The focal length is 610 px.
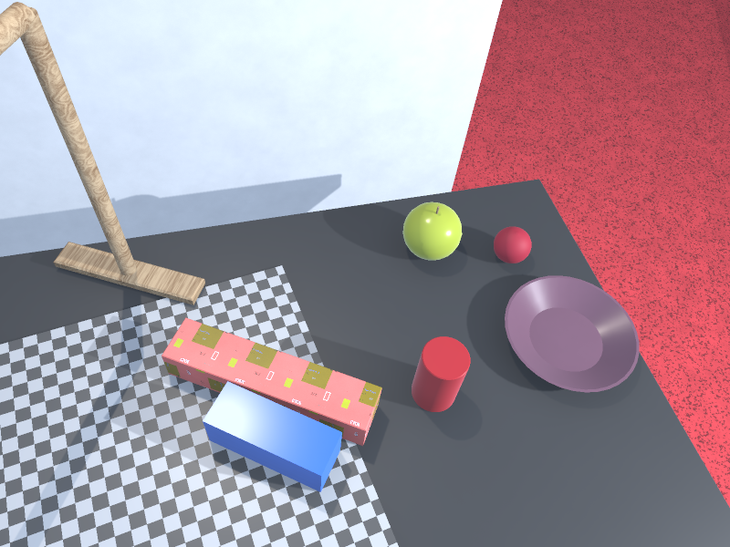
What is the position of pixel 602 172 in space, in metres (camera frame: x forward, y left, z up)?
(2.154, -0.840, 0.356)

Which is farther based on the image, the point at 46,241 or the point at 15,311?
the point at 46,241

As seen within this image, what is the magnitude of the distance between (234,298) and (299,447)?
0.661 ft

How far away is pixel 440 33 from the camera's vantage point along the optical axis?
85.9 centimetres

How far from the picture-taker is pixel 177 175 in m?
0.95

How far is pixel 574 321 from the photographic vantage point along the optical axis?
66.8 centimetres

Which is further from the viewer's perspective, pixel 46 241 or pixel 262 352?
pixel 46 241

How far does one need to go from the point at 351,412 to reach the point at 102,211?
0.969ft

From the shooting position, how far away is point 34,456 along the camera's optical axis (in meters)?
0.54

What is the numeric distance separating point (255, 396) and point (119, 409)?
0.14 metres

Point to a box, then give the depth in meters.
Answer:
(273, 377), 0.562 meters

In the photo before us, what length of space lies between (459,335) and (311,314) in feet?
0.52

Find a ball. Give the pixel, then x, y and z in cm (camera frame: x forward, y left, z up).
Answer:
(512, 244), at (68.2, -16.5, 3.2)

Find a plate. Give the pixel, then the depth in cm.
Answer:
(571, 334), 65.8 cm

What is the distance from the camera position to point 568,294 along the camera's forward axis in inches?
26.71

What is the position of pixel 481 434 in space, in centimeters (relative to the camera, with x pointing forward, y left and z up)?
(58.7, -11.2, -15.5)

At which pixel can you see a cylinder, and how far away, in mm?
(440, 373), 542 mm

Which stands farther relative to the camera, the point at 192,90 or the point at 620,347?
the point at 192,90

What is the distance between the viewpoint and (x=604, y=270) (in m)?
1.89

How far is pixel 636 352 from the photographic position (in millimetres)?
629

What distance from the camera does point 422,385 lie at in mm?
567
